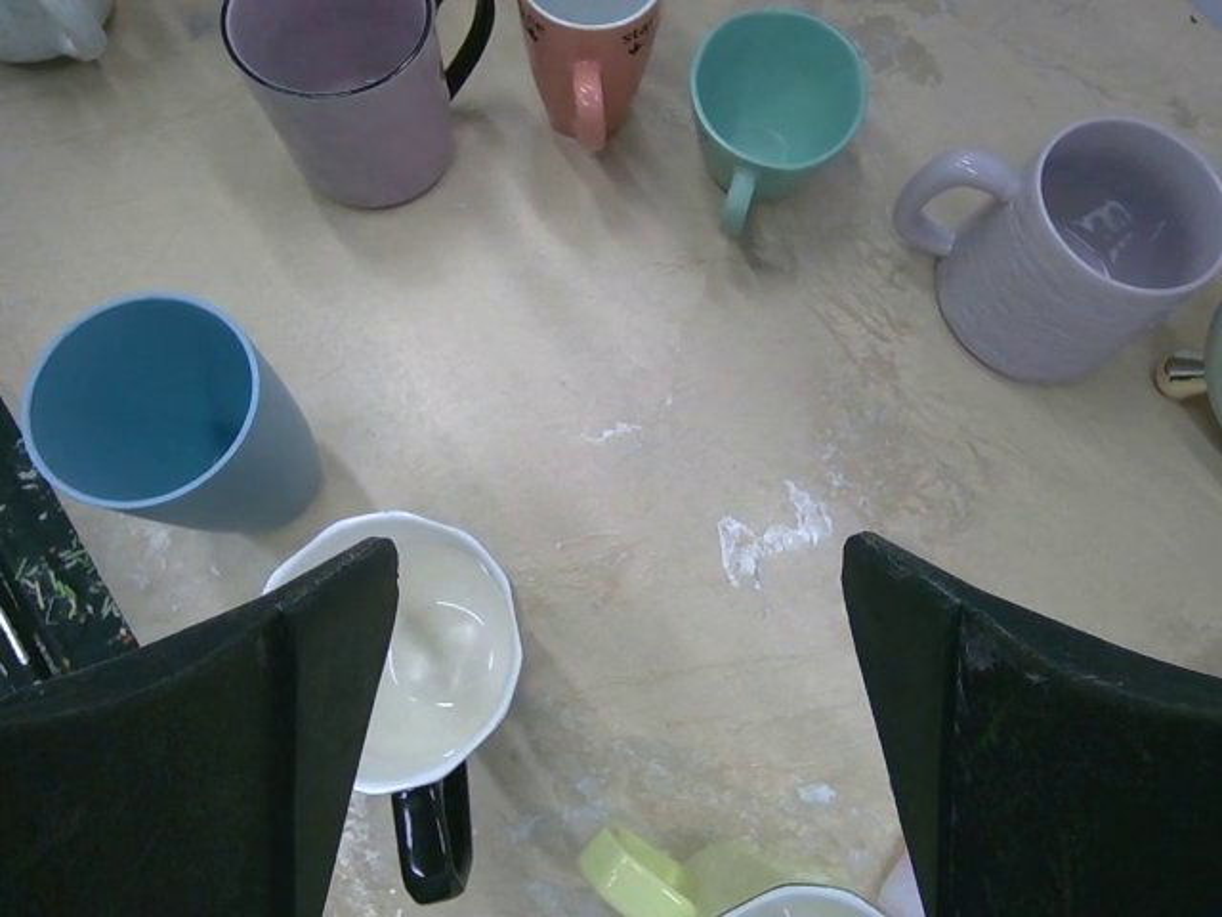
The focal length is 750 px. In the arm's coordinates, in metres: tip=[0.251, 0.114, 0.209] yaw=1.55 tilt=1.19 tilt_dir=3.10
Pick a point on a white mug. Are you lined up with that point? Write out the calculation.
White mug: pixel (451, 669)
Where the gripper would land, going straight down: (600, 633)
Error right in the picture ≈ -0.066 m
Error up in the picture ≈ -0.017 m
Picture right, in the arm's axes = (cos(yaw), sin(yaw)) = (cos(1.55), sin(1.55)) = (0.021, 1.000)
Picture up, in the arm's axes = (-sin(yaw), cos(yaw)) = (-1.000, 0.021)
Move = error right × picture right + error up × picture up = -0.066 × (0.021, 1.000) + (-0.017) × (-1.000, 0.021) = (0.016, -0.066) m
Goal = tip + move = (0.251, 0.114) + (0.016, -0.066) = (0.267, 0.048) m
Distance to move = √(0.016² + (-0.066)²) = 0.068 m
Lined up (within 0.02 m)? 0.068 ≥ 0.02, so no
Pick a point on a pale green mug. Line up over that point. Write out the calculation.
Pale green mug: pixel (778, 77)
Where the gripper would land, going straight down: (600, 633)
Error right in the picture ≈ 0.090 m
Error up in the picture ≈ 0.283 m
Picture right, in the arm's axes = (cos(yaw), sin(yaw)) = (cos(1.55), sin(1.55)) = (0.021, 1.000)
Picture up, in the arm's axes = (-sin(yaw), cos(yaw)) = (-1.000, 0.021)
Move = error right × picture right + error up × picture up = 0.090 × (0.021, 1.000) + 0.283 × (-1.000, 0.021) = (-0.281, 0.096) m
Goal = tip + move = (0.251, 0.114) + (-0.281, 0.096) = (-0.030, 0.210) m
Distance to move = √((-0.281)² + 0.096²) = 0.297 m
Lined up already (within 0.02 m)? 0.297 ≥ 0.02, so no
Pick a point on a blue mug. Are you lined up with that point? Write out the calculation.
Blue mug: pixel (159, 419)
Where the gripper would land, going straight down: (600, 633)
Error right in the picture ≈ -0.182 m
Error up in the picture ≈ 0.079 m
Picture right, in the arm's axes = (cos(yaw), sin(yaw)) = (cos(1.55), sin(1.55)) = (0.021, 1.000)
Picture up, in the arm's axes = (-sin(yaw), cos(yaw)) = (-1.000, 0.021)
Move = error right × picture right + error up × picture up = -0.182 × (0.021, 1.000) + 0.079 × (-1.000, 0.021) = (-0.083, -0.180) m
Goal = tip + move = (0.251, 0.114) + (-0.083, -0.180) = (0.168, -0.066) m
Distance to move = √((-0.083)² + (-0.180)²) = 0.198 m
Lined up (within 0.02 m)? 0.198 ≥ 0.02, so no
